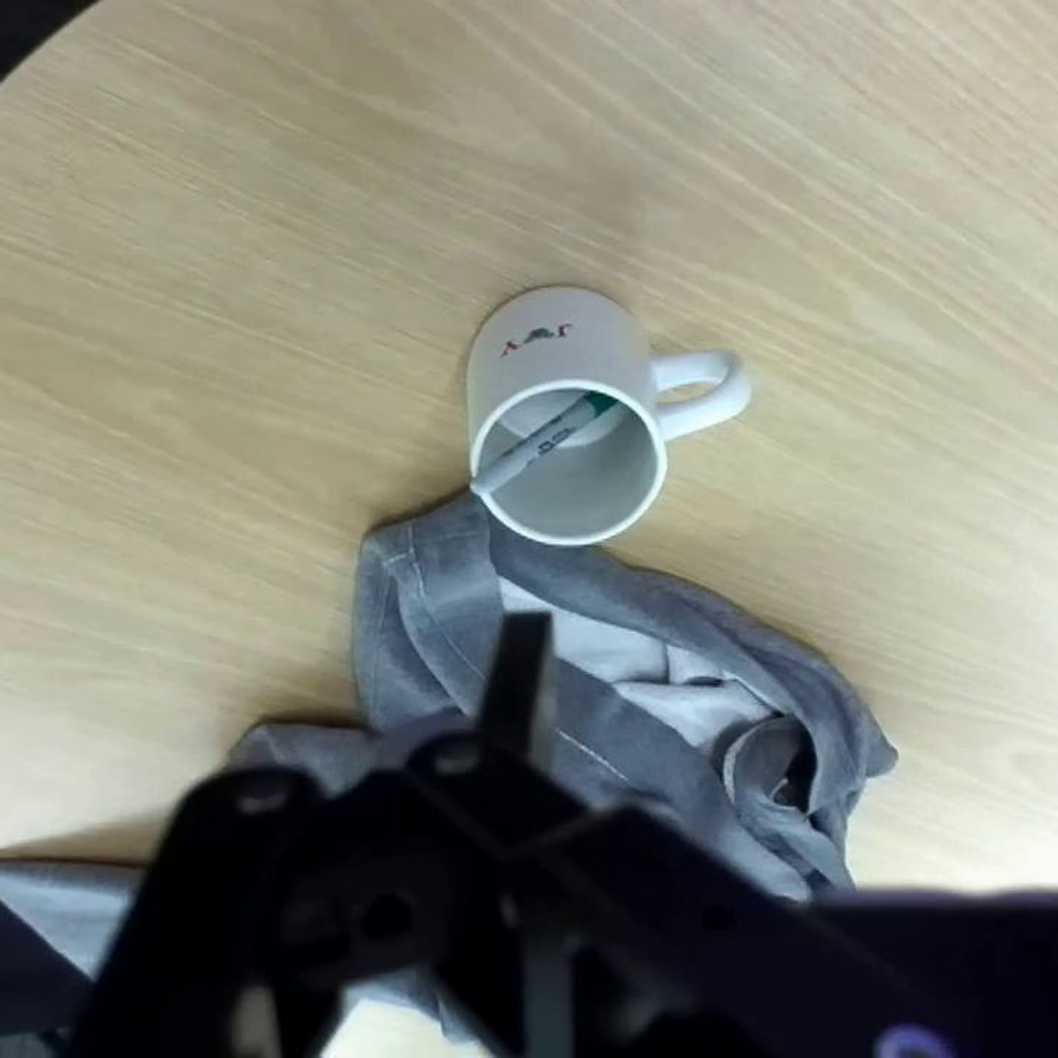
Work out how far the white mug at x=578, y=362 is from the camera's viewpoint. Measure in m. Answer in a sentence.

In camera coordinates, the white mug at x=578, y=362 has a depth of 0.486 meters.

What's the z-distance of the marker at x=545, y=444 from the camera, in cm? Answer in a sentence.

Measured from the camera, the marker at x=545, y=444 is 51.1 centimeters away.

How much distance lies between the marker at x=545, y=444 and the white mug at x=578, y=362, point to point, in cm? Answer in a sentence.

The estimated distance from the white mug at x=578, y=362 to the marker at x=545, y=444 is 4.6 centimeters.

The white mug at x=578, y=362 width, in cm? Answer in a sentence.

The white mug at x=578, y=362 measures 11.1 centimeters across.

